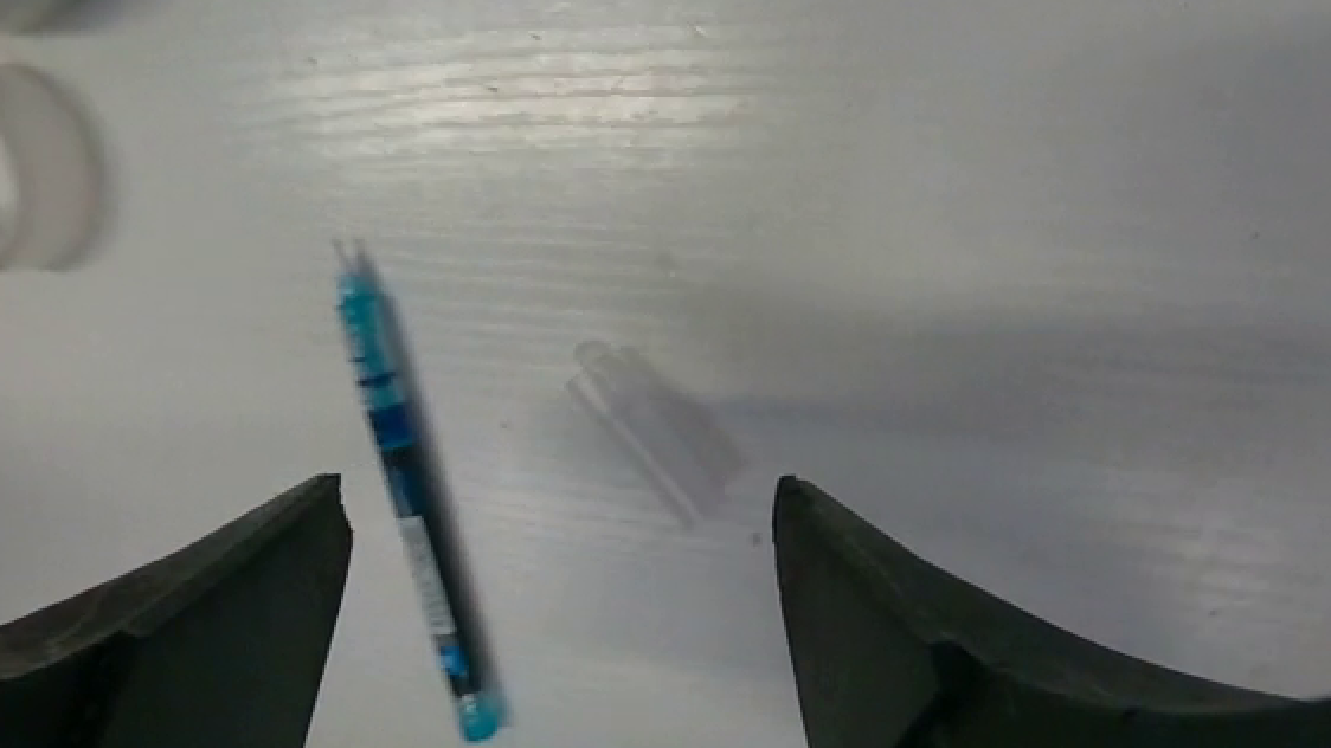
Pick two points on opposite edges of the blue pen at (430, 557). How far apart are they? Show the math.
True size ≈ 11.9 cm
Edge pixels: (350, 253), (478, 738)
Size in pixels = √((478 − 350)² + (738 − 253)²) = 502 px
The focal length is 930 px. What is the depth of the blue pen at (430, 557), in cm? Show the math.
Depth = focal length × true size / size in pixels = 930 × 11.9 / 502 = 22.0 cm
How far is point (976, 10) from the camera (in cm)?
16.2
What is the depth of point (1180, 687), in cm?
7.0
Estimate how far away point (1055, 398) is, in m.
0.17
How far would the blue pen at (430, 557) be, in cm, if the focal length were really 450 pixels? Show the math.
Depth = focal length × true size / size in pixels = 450 × 11.9 / 502 = 10.7 cm
